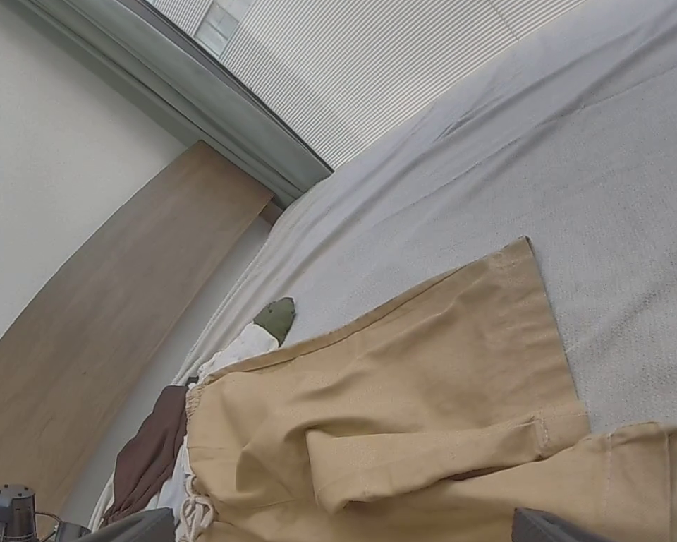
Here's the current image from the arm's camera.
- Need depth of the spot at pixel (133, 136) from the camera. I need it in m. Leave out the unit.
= 1.341
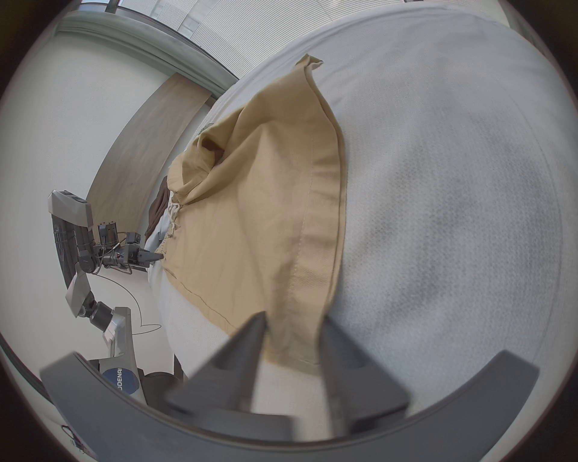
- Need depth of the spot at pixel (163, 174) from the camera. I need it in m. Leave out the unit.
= 0.845
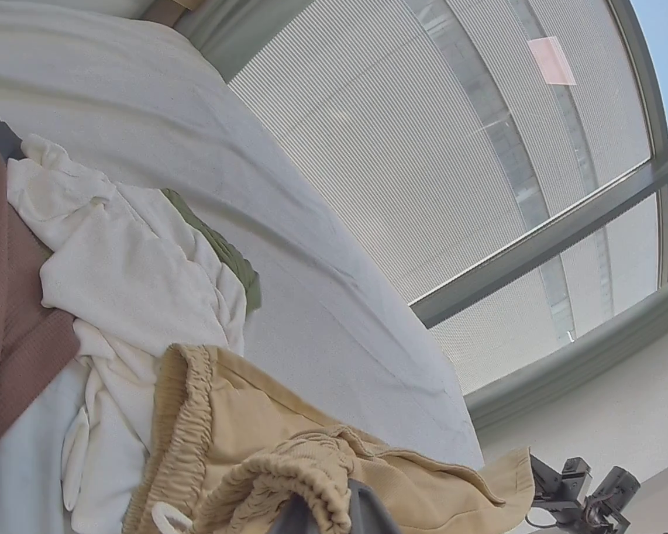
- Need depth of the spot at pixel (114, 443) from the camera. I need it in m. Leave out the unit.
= 0.124
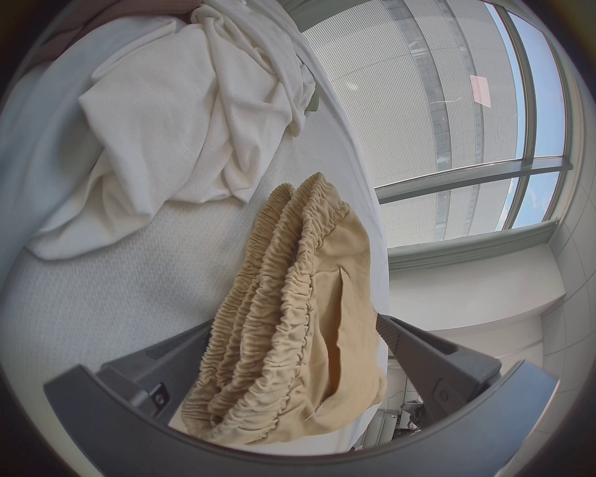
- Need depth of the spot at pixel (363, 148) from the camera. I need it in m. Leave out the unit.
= 1.066
